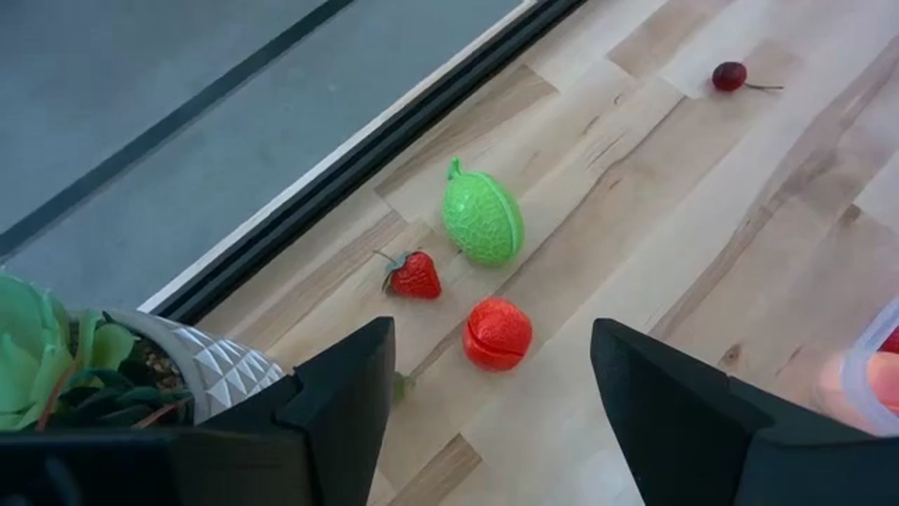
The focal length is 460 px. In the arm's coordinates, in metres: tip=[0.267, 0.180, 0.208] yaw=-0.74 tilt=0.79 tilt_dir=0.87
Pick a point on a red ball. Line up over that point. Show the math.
Red ball: at (497, 332)
Where the gripper would land: (484, 422)
Error right in the image ≈ 0.009 m
Error up in the image ≈ 0.046 m
Image right, in the arm's axes = (cos(yaw), sin(yaw)) = (cos(-0.74), sin(-0.74)) = (0.738, -0.674)
Image up, in the arm's axes = (-sin(yaw), cos(yaw)) = (0.674, 0.738)
Move = error right · image right + error up · image up = 0.009 · (0.738, -0.674) + 0.046 · (0.674, 0.738) = (0.038, 0.028) m
New position = tip + move = (0.267, 0.180) + (0.038, 0.028) = (0.305, 0.208) m
Distance to move = √(0.038² + 0.028²) = 0.047 m
Lined up already (within 0.02 m)? 0.047 ≥ 0.02, so no
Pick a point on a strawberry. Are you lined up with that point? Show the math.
Strawberry: at (413, 276)
Where the gripper would land: (484, 422)
Error right in the image ≈ -0.044 m
Error up in the image ≈ 0.088 m
Image right, in the arm's axes = (cos(yaw), sin(yaw)) = (cos(-0.74), sin(-0.74)) = (0.738, -0.674)
Image up, in the arm's axes = (-sin(yaw), cos(yaw)) = (0.674, 0.738)
Move = error right · image right + error up · image up = -0.044 · (0.738, -0.674) + 0.088 · (0.674, 0.738) = (0.027, 0.095) m
New position = tip + move = (0.267, 0.180) + (0.027, 0.095) = (0.294, 0.275) m
Distance to move = √(0.027² + 0.095²) = 0.099 m
Lined up (within 0.02 m)? 0.099 ≥ 0.02, so no
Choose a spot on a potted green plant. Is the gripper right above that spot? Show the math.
Potted green plant: at (86, 359)
Where the gripper would land: (484, 422)
Error right in the image ≈ -0.149 m
Error up in the image ≈ 0.009 m
Image right, in the arm's axes = (cos(yaw), sin(yaw)) = (cos(-0.74), sin(-0.74)) = (0.738, -0.674)
Image up, in the arm's axes = (-sin(yaw), cos(yaw)) = (0.674, 0.738)
Move = error right · image right + error up · image up = -0.149 · (0.738, -0.674) + 0.009 · (0.674, 0.738) = (-0.104, 0.107) m
New position = tip + move = (0.267, 0.180) + (-0.104, 0.107) = (0.163, 0.287) m
Distance to move = √((-0.104)² + 0.107²) = 0.149 m
Lined up (within 0.02 m)? 0.149 ≥ 0.02, so no
